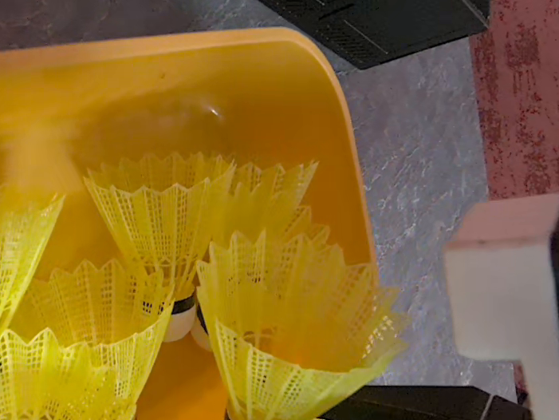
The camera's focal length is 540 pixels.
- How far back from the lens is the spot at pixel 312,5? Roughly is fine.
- 36 centimeters
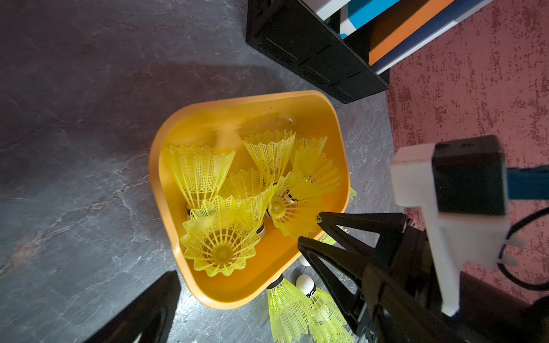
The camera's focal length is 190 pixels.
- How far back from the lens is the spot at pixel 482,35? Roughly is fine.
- 45 centimeters
